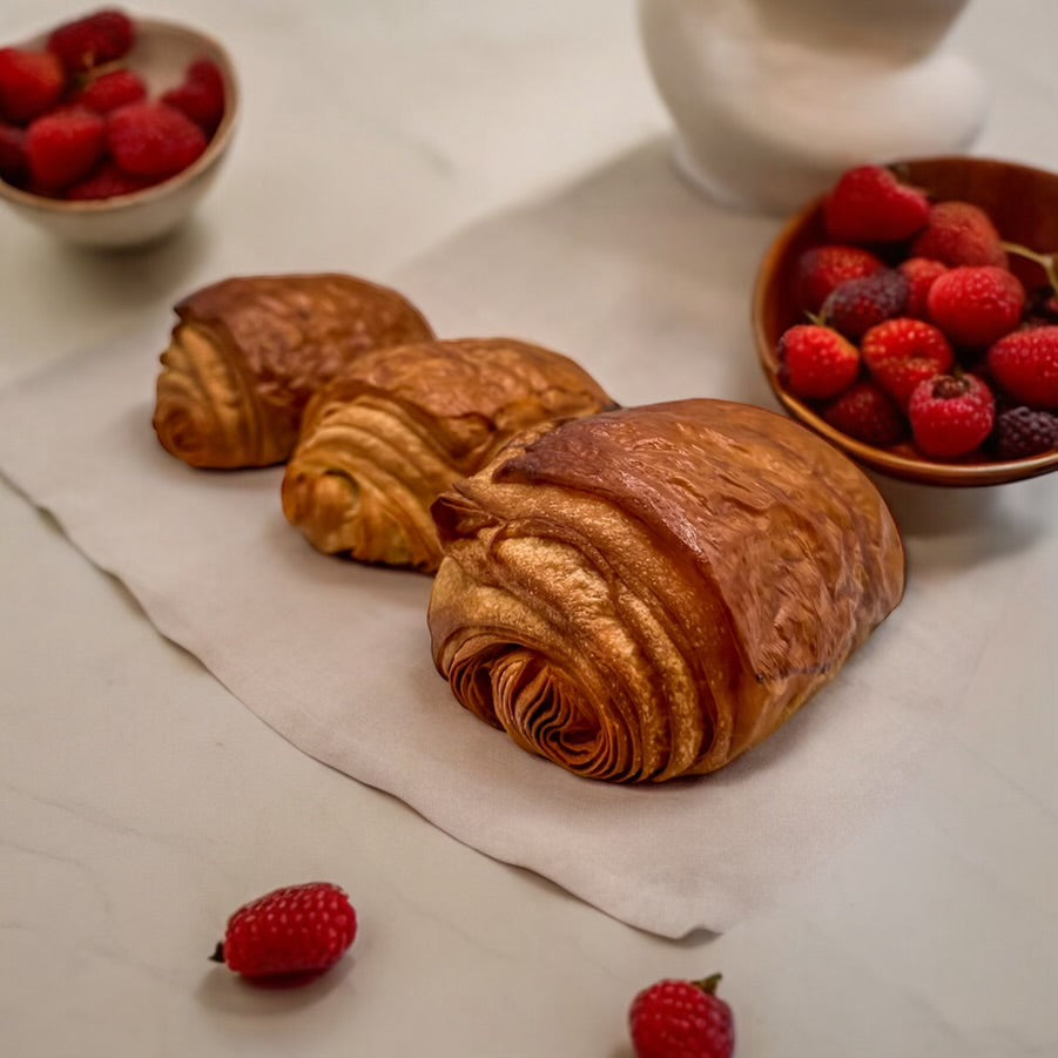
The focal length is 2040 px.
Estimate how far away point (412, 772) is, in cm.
44.6
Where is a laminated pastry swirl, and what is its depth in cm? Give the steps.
Pixel: (658, 584)
Opposite edges: (432, 637), (897, 531)
Size in the image = sqrt((897 - 432)^2 + (637 - 531)^2) = 477 px
Real size: about 10.2 cm
Depth = focal length * real size / size in the image = 2040 * 10.2 / 477 = 43.6 cm
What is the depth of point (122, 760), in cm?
45.3
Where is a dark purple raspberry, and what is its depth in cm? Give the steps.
Pixel: (866, 303)
Opposite edges: (824, 322), (908, 283)
Size in the image = sqrt((908 - 824)^2 + (322 - 283)^2) = 93 px
Real size: about 2.3 cm
Depth = focal length * real size / size in the image = 2040 * 2.3 / 93 = 50.5 cm
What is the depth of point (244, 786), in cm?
44.8
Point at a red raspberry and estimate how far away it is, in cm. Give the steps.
Pixel: (289, 932)
Opposite edges: (213, 957), (355, 911)
Size in the image = sqrt((355 - 213)^2 + (957 - 911)^2) = 149 px
Real size: about 3.0 cm
Depth = focal length * real size / size in the image = 2040 * 3.0 / 149 = 41.1 cm
